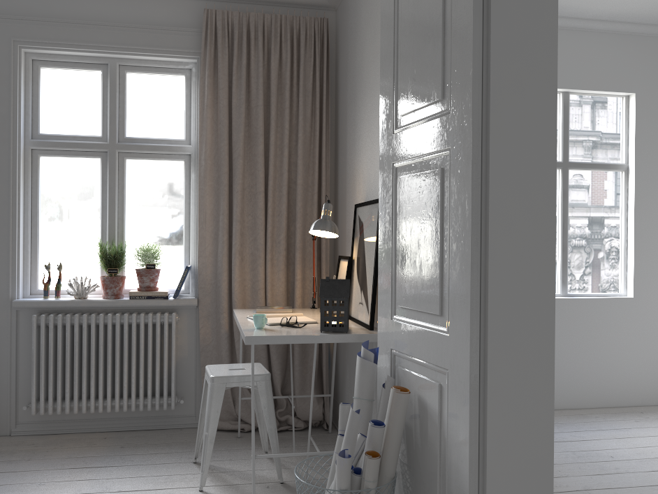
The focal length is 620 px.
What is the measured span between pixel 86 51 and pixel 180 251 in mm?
1372

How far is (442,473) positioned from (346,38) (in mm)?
2699

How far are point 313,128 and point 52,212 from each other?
5.71 ft

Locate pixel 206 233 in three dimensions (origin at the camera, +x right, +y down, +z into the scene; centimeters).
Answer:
(-77, -9, 387)

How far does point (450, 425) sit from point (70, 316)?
259 centimetres

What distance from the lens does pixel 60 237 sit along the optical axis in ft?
12.8

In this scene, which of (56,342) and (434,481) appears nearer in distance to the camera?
(434,481)

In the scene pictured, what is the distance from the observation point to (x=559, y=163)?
14.9 feet

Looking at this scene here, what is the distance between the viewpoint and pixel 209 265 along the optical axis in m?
3.88

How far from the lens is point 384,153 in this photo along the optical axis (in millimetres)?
2466

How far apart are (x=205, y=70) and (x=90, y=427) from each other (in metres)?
2.33

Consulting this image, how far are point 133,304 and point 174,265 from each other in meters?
0.40

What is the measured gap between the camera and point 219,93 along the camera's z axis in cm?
386

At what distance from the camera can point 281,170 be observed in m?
3.96

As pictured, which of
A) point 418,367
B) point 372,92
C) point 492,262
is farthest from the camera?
point 372,92

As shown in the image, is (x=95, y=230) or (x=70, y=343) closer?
(x=70, y=343)

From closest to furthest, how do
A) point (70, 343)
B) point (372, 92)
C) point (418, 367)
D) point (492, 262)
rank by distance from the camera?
point (492, 262), point (418, 367), point (372, 92), point (70, 343)

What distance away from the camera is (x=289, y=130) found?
4.01m

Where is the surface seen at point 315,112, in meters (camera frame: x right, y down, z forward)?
(-0.09, -0.87, 4.00)

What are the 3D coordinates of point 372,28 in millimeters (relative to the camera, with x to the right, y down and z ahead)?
(227, -1139, 3225)

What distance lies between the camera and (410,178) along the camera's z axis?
2.26 meters

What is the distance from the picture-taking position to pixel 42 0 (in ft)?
12.3

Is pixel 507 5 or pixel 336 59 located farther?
pixel 336 59
